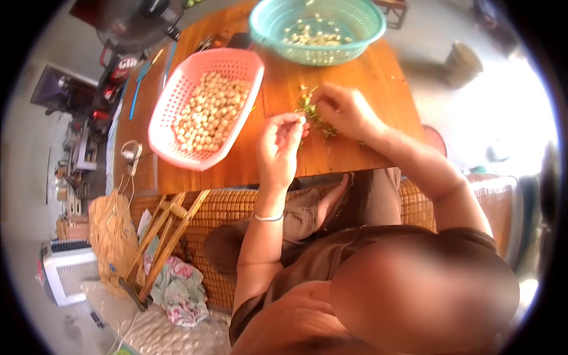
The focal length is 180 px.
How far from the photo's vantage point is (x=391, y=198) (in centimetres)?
44.9

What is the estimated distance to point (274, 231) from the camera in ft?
1.21

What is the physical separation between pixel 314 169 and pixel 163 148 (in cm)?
33.7

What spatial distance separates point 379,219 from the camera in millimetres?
441

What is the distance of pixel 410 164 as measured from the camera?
0.25 metres

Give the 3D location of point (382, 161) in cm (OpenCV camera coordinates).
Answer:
(20.2, -4.3, 30.6)

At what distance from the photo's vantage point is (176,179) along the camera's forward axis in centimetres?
41.8

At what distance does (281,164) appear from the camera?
0.910 feet

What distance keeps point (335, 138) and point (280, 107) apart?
129 millimetres

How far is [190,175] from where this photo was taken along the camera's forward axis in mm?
406

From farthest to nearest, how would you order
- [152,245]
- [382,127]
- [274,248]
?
[152,245]
[274,248]
[382,127]

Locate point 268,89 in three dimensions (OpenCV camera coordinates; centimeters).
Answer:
(-2.0, -20.8, 36.3)

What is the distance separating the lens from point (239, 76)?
0.36m

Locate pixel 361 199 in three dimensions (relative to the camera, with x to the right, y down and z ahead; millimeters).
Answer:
(246, 46, 488)

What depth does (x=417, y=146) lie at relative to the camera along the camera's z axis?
24.3 centimetres

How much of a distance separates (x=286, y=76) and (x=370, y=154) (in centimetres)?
24.2

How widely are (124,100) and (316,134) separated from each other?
156.4cm

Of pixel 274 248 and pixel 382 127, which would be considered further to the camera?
pixel 274 248

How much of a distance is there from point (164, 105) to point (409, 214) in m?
0.80

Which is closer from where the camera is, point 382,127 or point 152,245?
point 382,127

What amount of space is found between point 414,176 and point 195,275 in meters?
0.84

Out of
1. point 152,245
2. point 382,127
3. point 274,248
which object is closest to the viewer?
point 382,127
